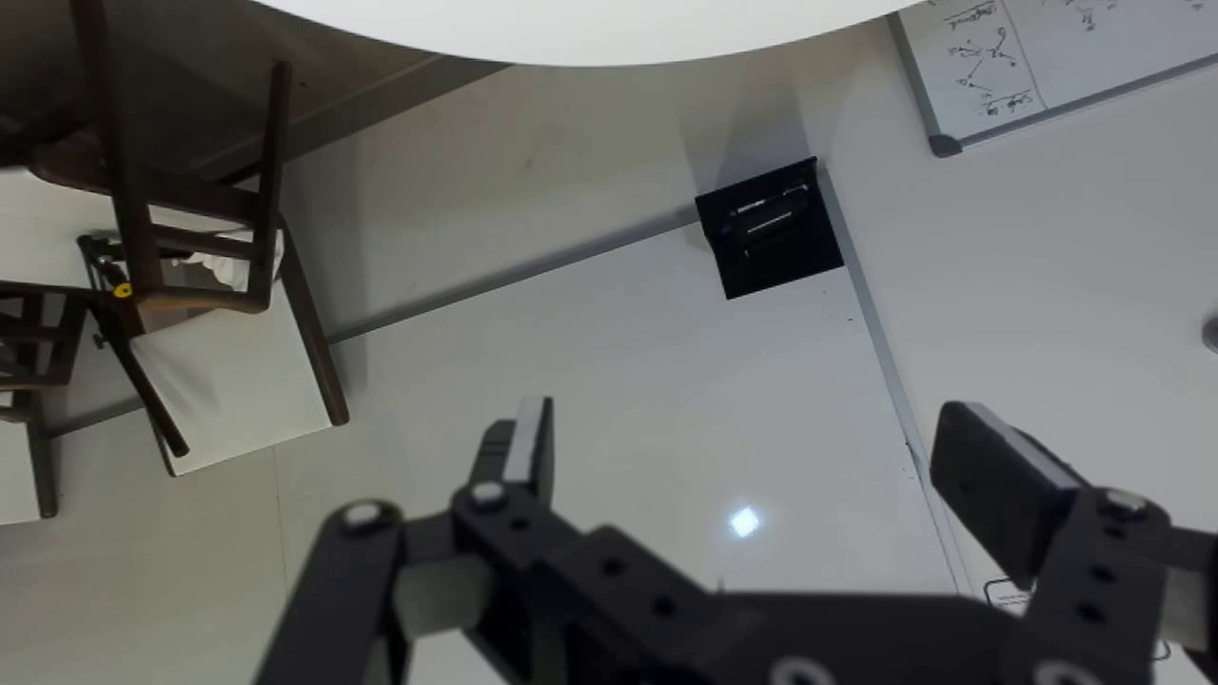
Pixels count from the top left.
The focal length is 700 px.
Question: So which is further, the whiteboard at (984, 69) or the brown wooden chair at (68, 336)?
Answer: the brown wooden chair

